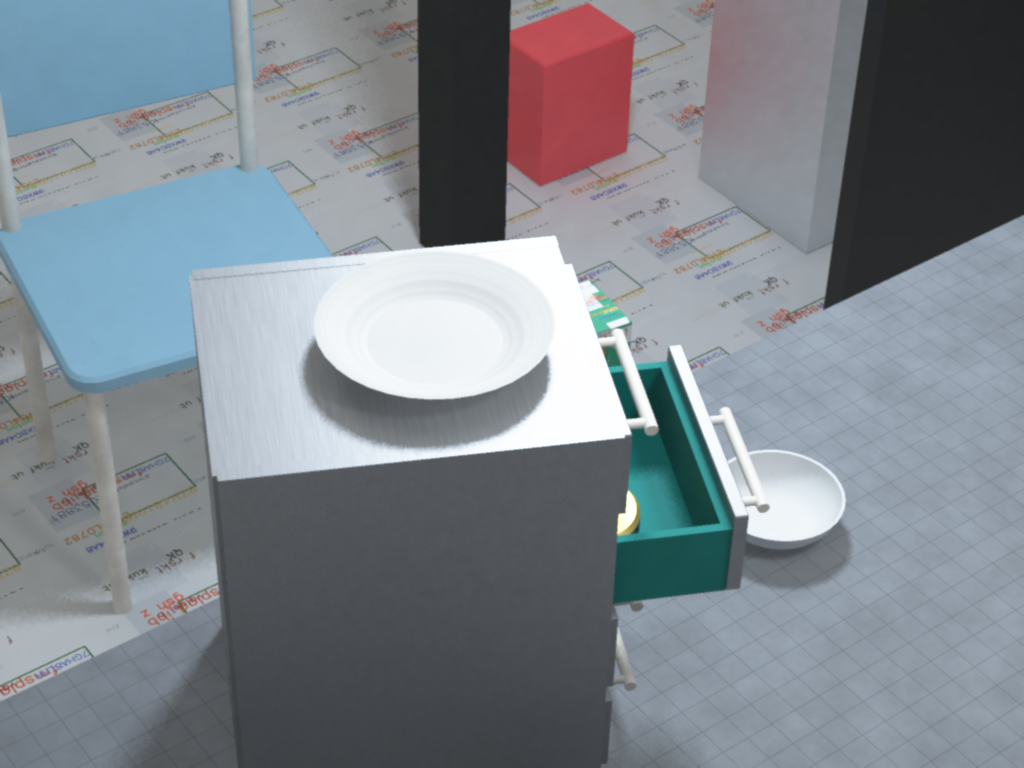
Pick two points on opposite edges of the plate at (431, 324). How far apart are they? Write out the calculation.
Actual span ~ 19.0 cm
Edges: (314, 324), (555, 324)
Apparent span = 555 - 314 = 241 px
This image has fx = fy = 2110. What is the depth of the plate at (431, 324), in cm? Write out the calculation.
Depth = focal length * actual span / apparent span = 2110 * 19.0 / 241 = 166.3 cm
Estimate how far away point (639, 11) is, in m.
4.627
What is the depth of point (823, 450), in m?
2.225
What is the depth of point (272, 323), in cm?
169.9
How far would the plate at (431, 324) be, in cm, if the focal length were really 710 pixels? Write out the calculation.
Depth = focal length * actual span / apparent span = 710 * 19.0 / 241 = 56.0 cm
